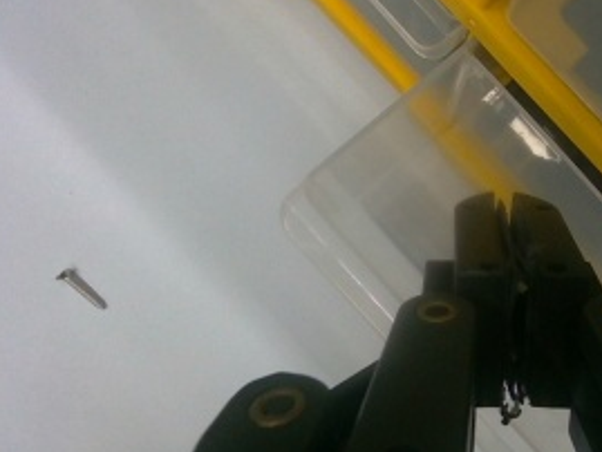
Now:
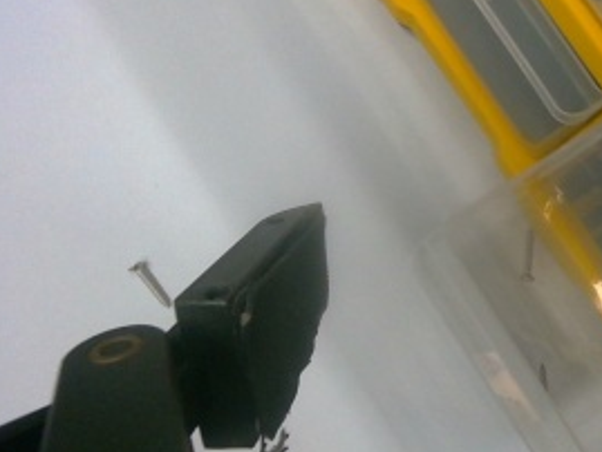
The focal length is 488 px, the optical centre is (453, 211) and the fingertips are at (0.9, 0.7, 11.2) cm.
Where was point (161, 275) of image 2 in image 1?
[90, 278]
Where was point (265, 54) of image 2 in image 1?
[157, 41]
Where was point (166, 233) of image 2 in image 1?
[88, 237]
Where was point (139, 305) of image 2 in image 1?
[75, 311]
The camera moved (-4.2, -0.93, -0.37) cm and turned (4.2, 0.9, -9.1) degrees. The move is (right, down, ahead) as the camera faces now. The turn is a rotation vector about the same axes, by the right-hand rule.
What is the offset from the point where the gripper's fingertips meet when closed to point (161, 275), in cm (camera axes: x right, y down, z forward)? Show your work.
Same point in image 1: (90, 278)
Lens distortion: small
Without the rotation = (90, 278) rotated by (-4.2, -0.9, 9.1) degrees = (66, 255)
Disparity in x = 66 − 161 = -95 px
Pixels from centre = 66 − 453 = -387 px
Depth = (focal length × move right − pixels from centre × move ahead) ÷ disparity = (488 × (-4.2) − (-387) × (-0.37)) ÷ (-95) = (-2049.6 − 143.19) ÷ (-95) = -2192.79 ÷ (-95) = 23.1 cm
Right of the camera ≈ -14.0 cm
Down from the camera ≈ 3.1 cm
Offset = (right, down, depth) − fingertips = (-14.0, 3.1, 23.1) − (0.9, 0.7, 11.2) = (-14.9, 2.4, 11.9) cm
Between the fingers? no
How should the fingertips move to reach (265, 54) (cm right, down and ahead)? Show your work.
Same point in image 1: (157, 41)
Lens distortion: small
Without the rotation = (157, 41) rotated by (-4.2, -0.9, 9.1) degrees = (182, 35)
Disparity in x = 182 − 265 = -83 px
Pixels from centre = 182 − 453 = -271 px
Depth = (focal length × move right − pixels from centre × move ahead) ÷ disparity = (488 × (-4.2) − (-271) × (-0.37)) ÷ (-83) = (-2049.6 − 100.27) ÷ (-83) = -2149.87 ÷ (-83) = 25.9 cm
Right of the camera = (x − centre x) × depth ÷ focal length = (265 − 453) × 25.9 ÷ 488 = -10.0 cm
Down from the camera = (y − centre y) × depth ÷ focal length = (54 − 211) × 25.9 ÷ 488 = -8.3 cm
Offset = (right, down, depth) − fingertips = (-10.0, -8.3, 25.9) − (0.9, 0.7, 11.2) = (-10.9, -9.0, 14.7) cm
Between the fingers? no
